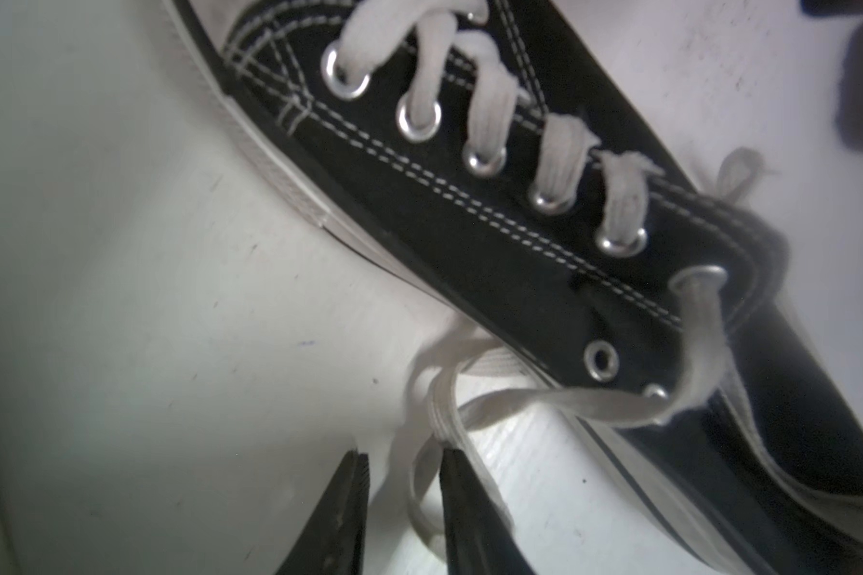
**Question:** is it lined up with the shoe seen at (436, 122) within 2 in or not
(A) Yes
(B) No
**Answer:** (B) No

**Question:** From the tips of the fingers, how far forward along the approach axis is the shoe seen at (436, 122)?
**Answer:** 1.4 cm

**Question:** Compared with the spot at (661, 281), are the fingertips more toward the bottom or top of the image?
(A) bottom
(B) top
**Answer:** (A) bottom

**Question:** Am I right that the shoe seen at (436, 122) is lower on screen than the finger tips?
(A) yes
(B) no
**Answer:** (B) no

